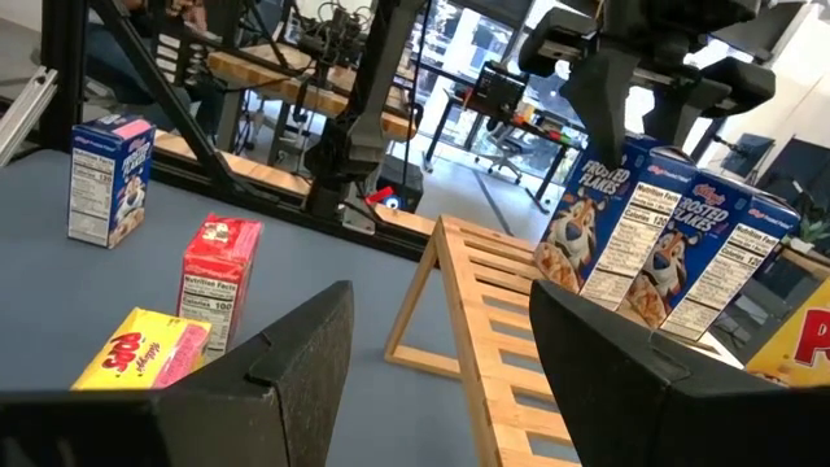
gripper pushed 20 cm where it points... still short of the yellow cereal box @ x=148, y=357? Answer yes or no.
No.
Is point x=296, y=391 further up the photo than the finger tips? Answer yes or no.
No.
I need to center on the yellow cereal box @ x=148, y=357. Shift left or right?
Going by the photo, left.
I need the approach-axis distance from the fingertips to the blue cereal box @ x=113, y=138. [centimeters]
30.0 cm or so.
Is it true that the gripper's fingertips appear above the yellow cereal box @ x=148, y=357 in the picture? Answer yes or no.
Yes.
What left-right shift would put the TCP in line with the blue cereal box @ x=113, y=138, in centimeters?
Roughly 29.0 cm to the left.
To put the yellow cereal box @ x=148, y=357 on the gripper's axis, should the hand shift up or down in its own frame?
Go down.
